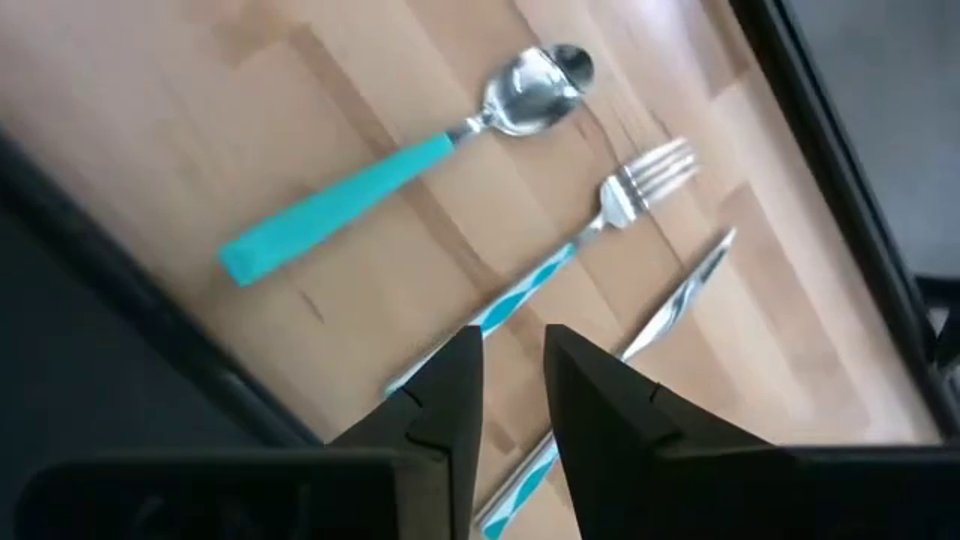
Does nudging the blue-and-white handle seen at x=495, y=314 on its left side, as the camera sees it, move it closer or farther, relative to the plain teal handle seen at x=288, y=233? farther
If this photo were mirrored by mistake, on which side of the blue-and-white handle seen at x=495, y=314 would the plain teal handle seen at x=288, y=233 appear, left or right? right
